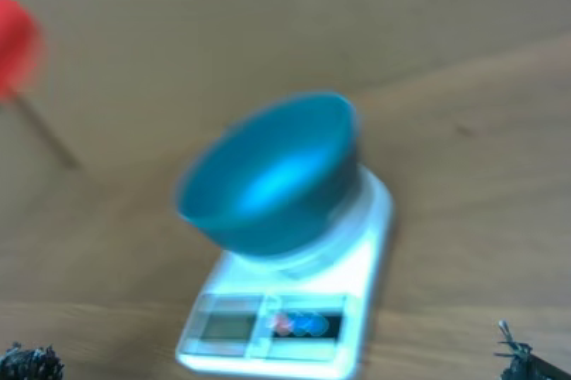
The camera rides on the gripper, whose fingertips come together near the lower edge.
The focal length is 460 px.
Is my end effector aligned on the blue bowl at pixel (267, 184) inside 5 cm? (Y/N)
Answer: N
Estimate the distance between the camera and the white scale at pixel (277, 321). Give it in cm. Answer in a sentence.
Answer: Looking through the camera, the white scale is about 34.8 cm away.
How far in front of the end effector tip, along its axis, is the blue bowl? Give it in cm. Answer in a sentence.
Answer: Only counting the approach direction, the blue bowl is forward of the fingertip plane by 35.3 cm.
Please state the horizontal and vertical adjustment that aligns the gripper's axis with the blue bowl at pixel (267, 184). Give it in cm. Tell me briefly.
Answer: Go 1.9 cm left and 9.7 cm down.
